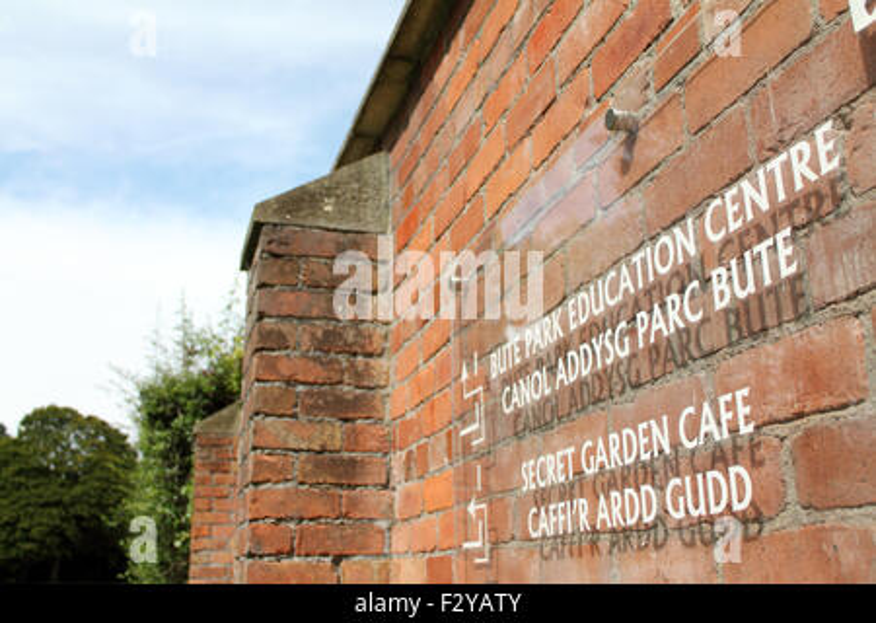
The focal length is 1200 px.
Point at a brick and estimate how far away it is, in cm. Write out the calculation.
Pixel: (804, 365)
Opposite edges: (719, 392), (863, 355)
Apparent size = √((863 − 719)² + (392 − 355)²) = 149 px
Physical size ≈ 14.5 cm
Depth = focal length × physical size / apparent size = 1200 × 14.5 / 149 = 116.8 cm
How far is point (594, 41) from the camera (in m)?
1.491
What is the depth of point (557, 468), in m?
1.495
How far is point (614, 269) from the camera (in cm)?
141.5
